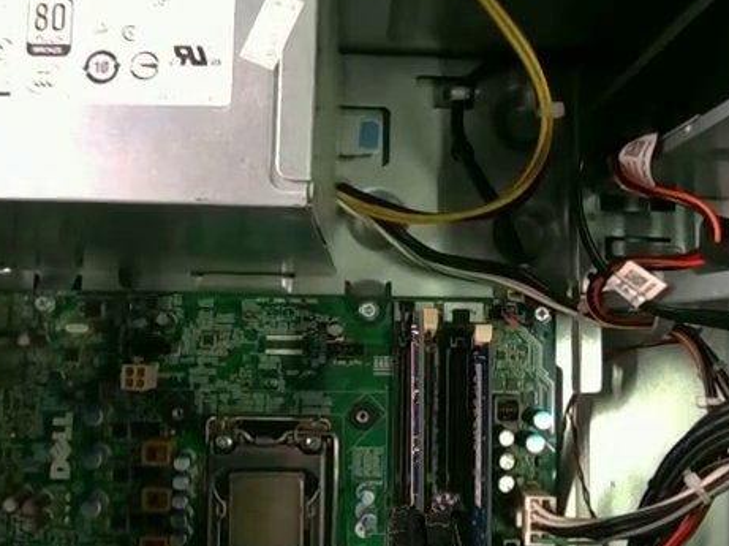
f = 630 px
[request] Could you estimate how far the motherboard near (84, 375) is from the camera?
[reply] Around 25.7 cm
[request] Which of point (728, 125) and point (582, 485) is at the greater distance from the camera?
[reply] Point (582, 485)
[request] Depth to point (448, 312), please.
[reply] Around 25.9 cm
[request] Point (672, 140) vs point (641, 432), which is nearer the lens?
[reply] Point (672, 140)
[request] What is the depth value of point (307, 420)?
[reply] Around 25.3 cm
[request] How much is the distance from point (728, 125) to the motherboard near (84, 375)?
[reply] Around 24.8 cm
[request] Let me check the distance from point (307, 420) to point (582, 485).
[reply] Around 12.1 cm
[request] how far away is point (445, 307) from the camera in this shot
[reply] Around 26.0 cm
